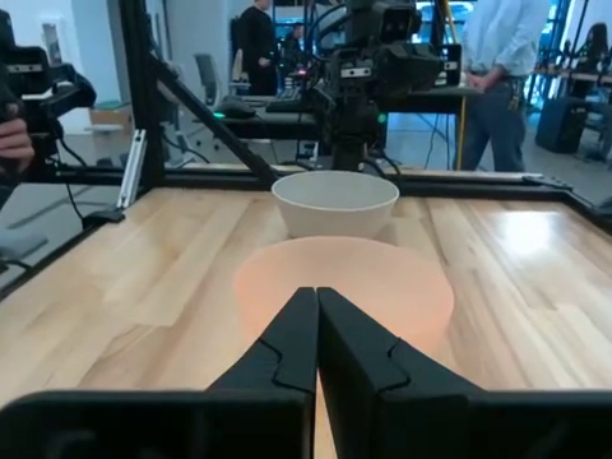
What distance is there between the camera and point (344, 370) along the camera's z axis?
0.252 ft

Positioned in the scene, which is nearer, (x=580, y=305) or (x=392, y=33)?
(x=580, y=305)

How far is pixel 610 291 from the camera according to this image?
1.480ft

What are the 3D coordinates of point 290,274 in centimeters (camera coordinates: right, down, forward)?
(-1.6, 4.3, 39.0)

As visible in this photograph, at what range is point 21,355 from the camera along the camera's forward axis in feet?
1.11

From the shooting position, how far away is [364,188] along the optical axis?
23.49 inches

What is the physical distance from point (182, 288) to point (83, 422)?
1.394 feet

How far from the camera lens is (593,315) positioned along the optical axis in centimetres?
40.7

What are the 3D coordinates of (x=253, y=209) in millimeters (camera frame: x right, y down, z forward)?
(-86, -32, 666)

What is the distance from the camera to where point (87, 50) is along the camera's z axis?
171.07 inches

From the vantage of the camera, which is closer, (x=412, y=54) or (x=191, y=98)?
(x=412, y=54)

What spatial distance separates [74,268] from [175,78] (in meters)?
0.40

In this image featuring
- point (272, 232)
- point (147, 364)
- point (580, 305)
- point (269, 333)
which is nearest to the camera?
point (269, 333)

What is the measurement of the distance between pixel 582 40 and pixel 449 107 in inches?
148.11

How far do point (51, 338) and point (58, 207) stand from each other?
0.41 metres

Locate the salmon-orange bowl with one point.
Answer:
(342,287)

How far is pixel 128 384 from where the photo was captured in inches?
12.44

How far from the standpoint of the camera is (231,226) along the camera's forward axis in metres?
0.60
